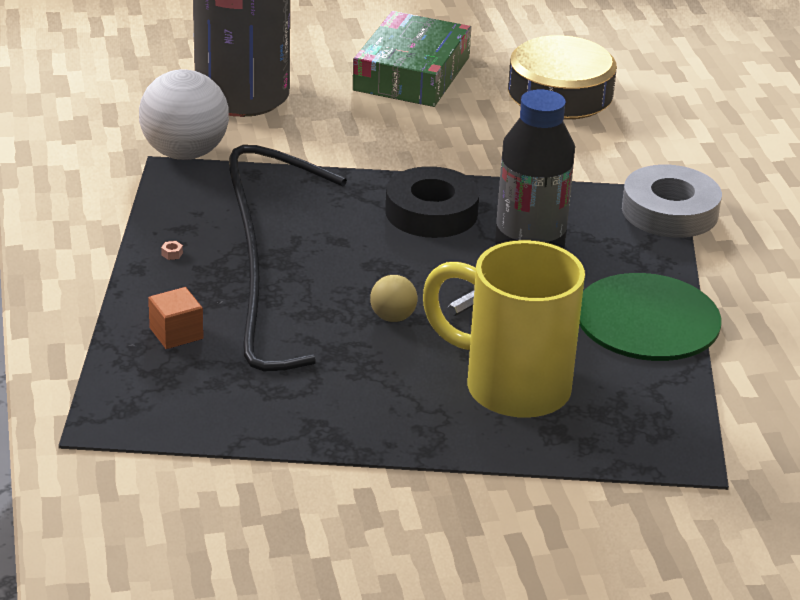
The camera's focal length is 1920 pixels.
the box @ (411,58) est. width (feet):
0.3
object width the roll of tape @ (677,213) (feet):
0.2
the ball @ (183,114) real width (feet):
0.2
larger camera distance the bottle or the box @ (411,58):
box
